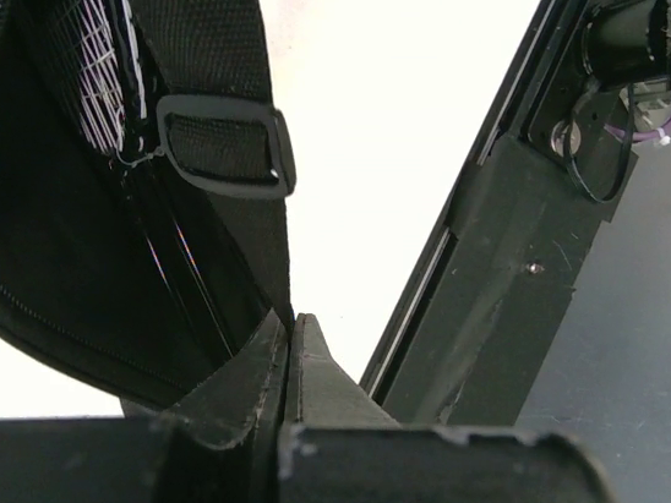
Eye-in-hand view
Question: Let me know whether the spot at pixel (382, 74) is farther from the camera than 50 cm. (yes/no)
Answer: No.

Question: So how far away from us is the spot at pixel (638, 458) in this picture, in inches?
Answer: 21.2

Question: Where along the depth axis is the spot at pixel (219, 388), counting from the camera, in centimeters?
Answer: 8.9

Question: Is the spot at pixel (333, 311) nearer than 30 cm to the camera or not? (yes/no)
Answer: No.

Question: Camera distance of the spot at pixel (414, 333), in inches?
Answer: 16.1

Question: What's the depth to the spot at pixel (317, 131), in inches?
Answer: 13.9

